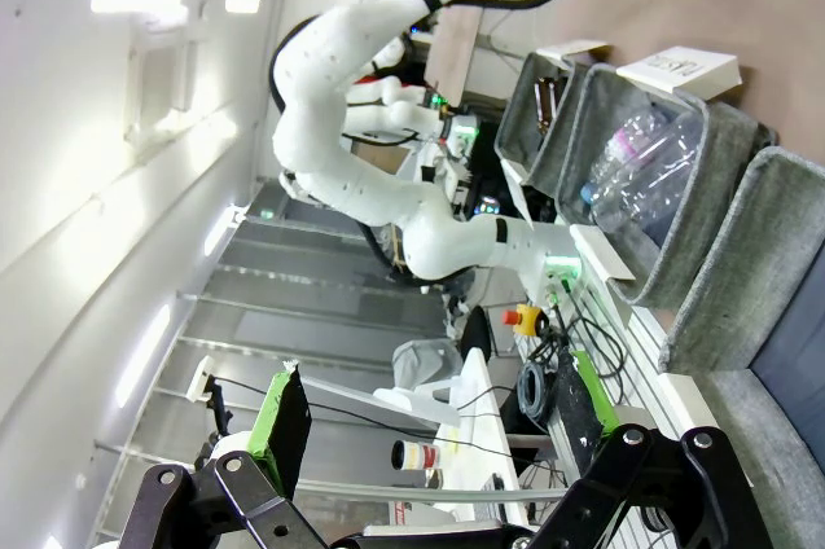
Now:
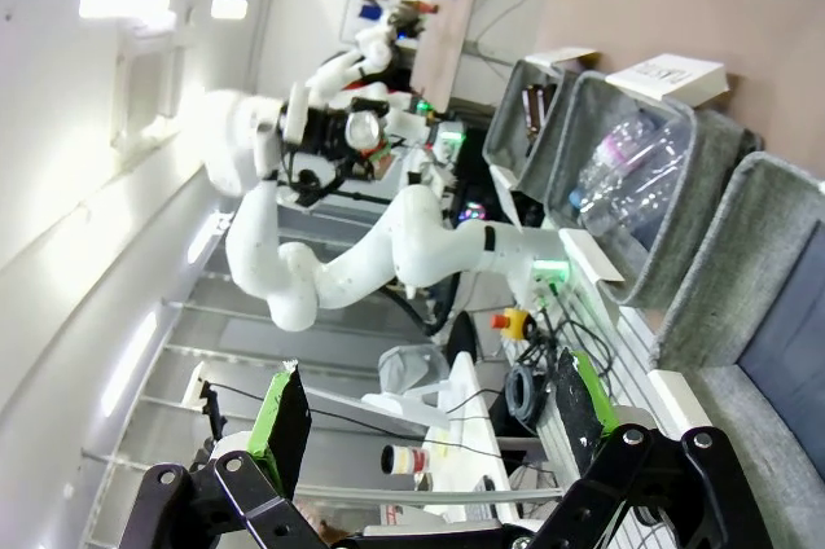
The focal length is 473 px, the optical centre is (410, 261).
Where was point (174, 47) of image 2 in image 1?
[187, 41]
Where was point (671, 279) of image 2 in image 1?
[683, 278]
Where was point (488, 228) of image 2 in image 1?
[500, 221]
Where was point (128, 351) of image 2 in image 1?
[142, 344]
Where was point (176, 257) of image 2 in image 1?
[191, 249]
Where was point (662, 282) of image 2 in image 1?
[673, 282]
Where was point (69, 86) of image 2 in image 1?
[81, 81]
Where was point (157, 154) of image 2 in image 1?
[171, 147]
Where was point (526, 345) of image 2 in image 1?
[538, 342]
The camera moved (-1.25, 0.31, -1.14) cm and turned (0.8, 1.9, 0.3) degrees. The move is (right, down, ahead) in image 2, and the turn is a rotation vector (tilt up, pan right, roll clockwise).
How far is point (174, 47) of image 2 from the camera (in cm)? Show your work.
Same point in image 1: (187, 41)
Lens distortion: too large to triangulate
Depth ≈ 287.4 cm
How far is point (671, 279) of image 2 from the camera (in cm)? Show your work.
Same point in image 1: (683, 278)
Lens distortion: too large to triangulate
Depth ≈ 44.0 cm
